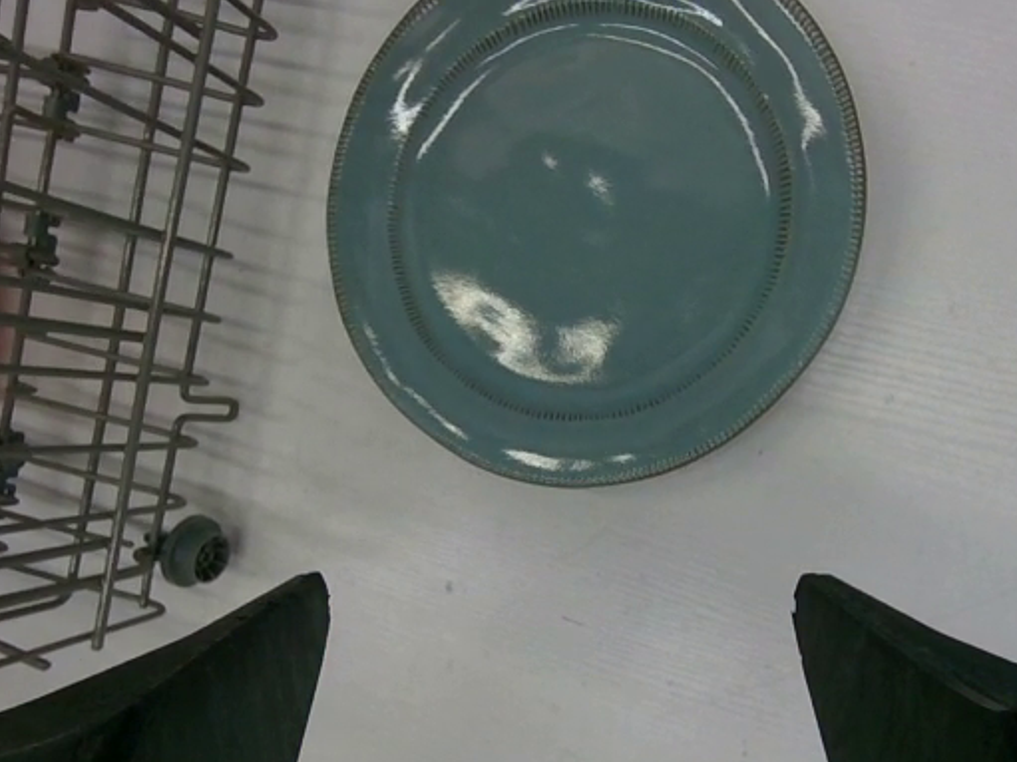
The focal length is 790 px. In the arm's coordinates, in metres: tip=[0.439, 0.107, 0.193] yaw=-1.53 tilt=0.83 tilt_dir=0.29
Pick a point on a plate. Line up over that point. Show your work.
Plate: pixel (600, 193)
Spot straight below the gripper: (683, 504)
Gap right in the image ≈ -0.028 m
Gap up in the image ≈ 0.126 m
Image right, in the arm's axes = (cos(yaw), sin(yaw)) = (cos(-1.53), sin(-1.53)) = (0.041, -0.999)
Image up, in the arm's axes = (-sin(yaw), cos(yaw)) = (0.999, 0.041)
Move = gap right * image right + gap up * image up = -0.028 * (0.041, -0.999) + 0.126 * (0.999, 0.041) = (0.125, 0.033) m
Target = tip + move = (0.439, 0.107) + (0.125, 0.033) = (0.564, 0.140) m
Distance to move = sqrt(0.125^2 + 0.033^2) = 0.129 m
Lined up already (within 0.02 m)? 0.129 >= 0.02, so no
